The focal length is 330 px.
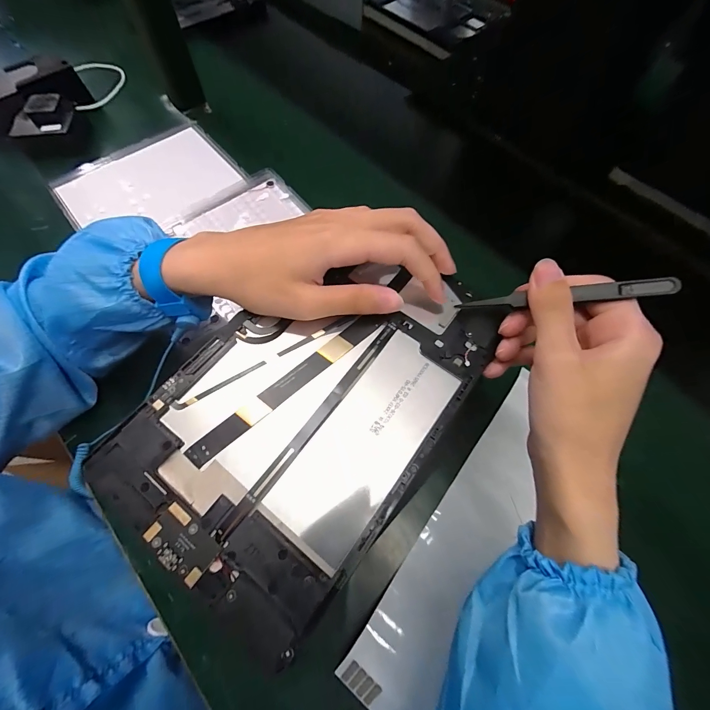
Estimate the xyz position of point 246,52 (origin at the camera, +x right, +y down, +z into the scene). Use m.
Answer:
(-0.219, -0.609, 0.658)

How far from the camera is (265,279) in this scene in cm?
20.1

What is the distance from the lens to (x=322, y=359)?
21.1cm

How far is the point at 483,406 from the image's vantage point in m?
0.34

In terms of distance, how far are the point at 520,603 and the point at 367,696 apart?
16.2 centimetres

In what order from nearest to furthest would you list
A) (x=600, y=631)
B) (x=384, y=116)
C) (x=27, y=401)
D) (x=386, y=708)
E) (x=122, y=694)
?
(x=600, y=631) < (x=122, y=694) < (x=386, y=708) < (x=27, y=401) < (x=384, y=116)

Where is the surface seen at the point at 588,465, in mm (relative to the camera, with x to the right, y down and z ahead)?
(122, 57, 170)

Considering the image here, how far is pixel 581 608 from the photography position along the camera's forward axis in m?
0.16

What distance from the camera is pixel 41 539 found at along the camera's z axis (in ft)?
0.82

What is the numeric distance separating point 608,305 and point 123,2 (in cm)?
98.8

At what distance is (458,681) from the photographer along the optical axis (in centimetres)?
18.6

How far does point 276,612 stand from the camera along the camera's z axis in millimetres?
155

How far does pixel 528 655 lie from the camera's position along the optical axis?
0.527ft

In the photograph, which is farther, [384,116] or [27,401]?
[384,116]

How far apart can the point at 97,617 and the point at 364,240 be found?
33.7 centimetres

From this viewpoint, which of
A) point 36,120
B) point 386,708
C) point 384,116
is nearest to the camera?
point 386,708

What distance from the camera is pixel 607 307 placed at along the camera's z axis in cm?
18.9

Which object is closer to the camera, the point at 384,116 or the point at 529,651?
the point at 529,651

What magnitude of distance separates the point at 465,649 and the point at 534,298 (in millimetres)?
209

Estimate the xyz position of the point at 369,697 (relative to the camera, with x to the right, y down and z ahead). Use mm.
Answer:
(11, 255, 244)

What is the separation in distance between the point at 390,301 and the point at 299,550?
14.8 centimetres

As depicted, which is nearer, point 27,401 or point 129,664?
point 129,664

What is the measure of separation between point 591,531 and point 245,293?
23.5cm
